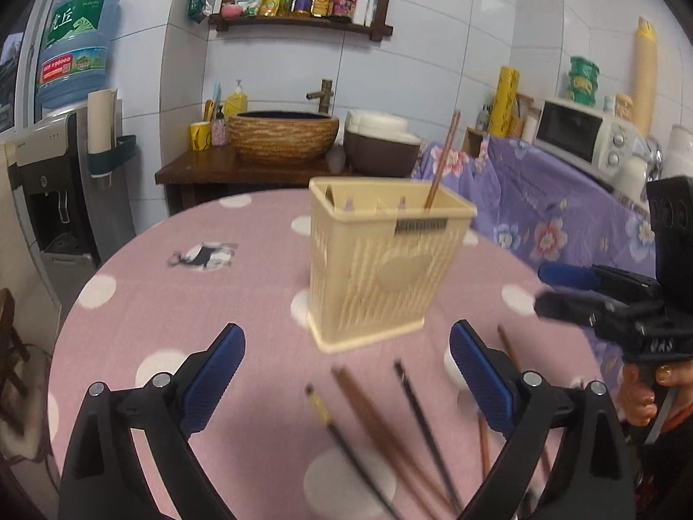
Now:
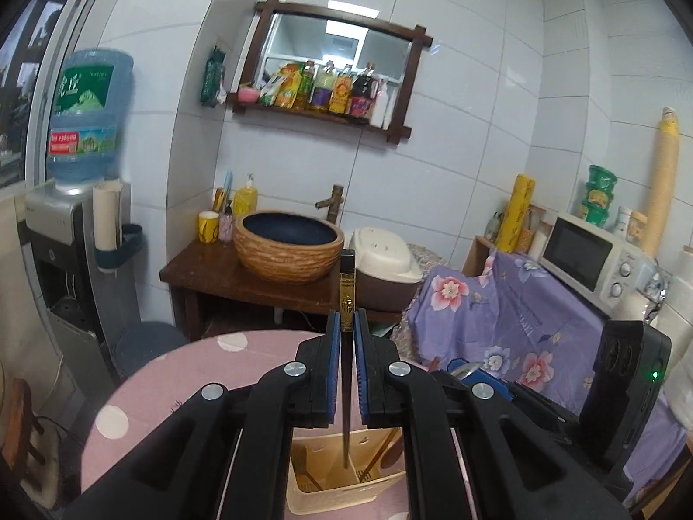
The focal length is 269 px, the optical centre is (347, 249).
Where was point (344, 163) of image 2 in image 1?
[330, 62]
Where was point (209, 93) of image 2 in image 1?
[197, 8]
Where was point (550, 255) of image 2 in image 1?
[543, 136]
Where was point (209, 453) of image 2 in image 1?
on the gripper
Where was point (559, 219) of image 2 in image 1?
[546, 103]
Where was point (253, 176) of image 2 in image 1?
[241, 83]
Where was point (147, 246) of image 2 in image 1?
[141, 156]
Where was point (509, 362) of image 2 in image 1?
[519, 237]
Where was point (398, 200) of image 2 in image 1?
[387, 93]
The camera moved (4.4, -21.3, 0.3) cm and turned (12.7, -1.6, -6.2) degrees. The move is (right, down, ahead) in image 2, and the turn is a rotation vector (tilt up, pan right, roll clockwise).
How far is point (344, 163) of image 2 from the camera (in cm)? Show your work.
In image 1: (330, 62)
Lens distortion: too large to triangulate
Estimated depth: about 109.2 cm
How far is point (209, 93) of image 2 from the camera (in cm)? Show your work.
In image 1: (197, 8)
Lens distortion: too large to triangulate
Estimated depth: about 67.8 cm
